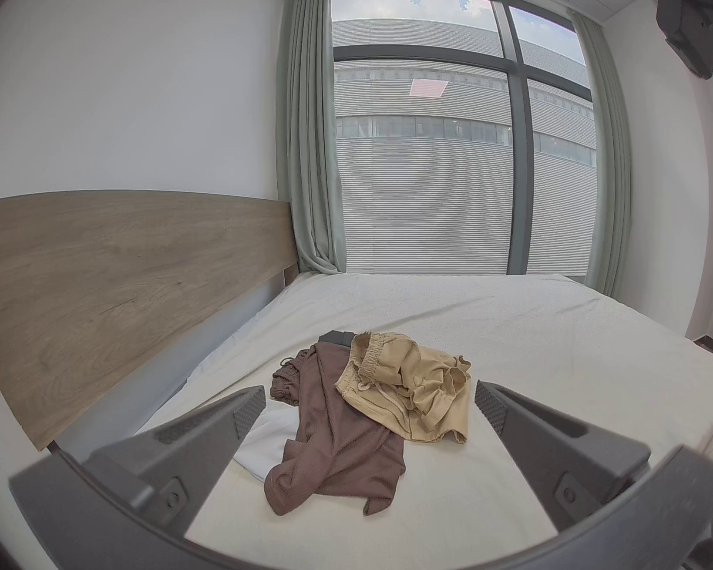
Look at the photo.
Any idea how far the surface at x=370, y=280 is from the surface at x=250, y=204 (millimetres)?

784 millimetres

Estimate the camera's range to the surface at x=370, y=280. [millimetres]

1361 millimetres

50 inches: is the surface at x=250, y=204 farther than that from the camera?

no

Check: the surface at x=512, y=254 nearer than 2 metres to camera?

yes

